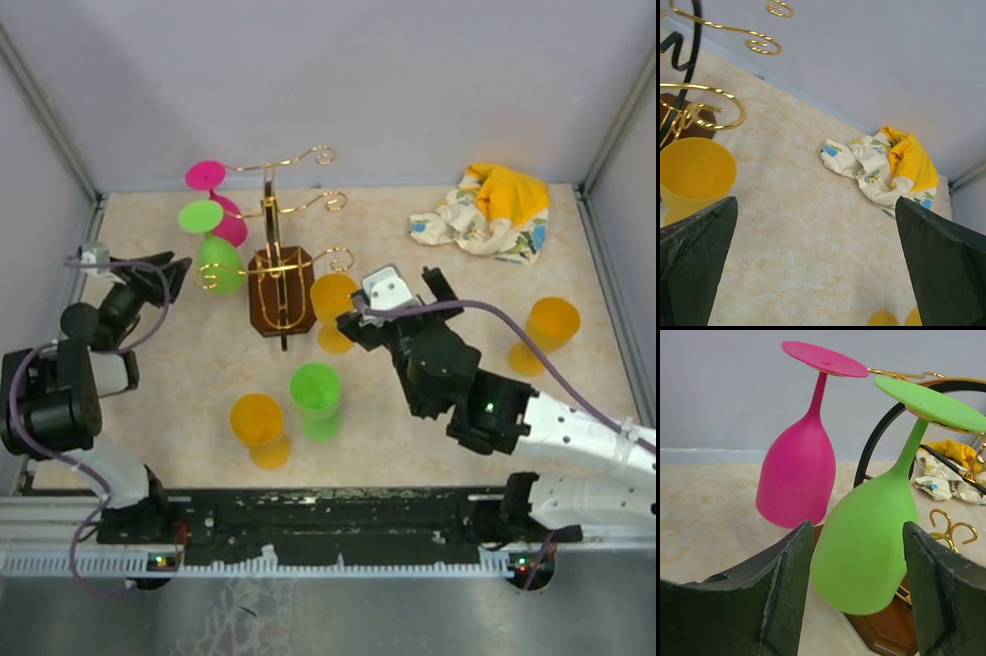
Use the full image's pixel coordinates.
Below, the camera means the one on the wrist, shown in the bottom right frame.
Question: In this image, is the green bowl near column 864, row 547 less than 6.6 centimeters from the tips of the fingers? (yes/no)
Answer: Yes.

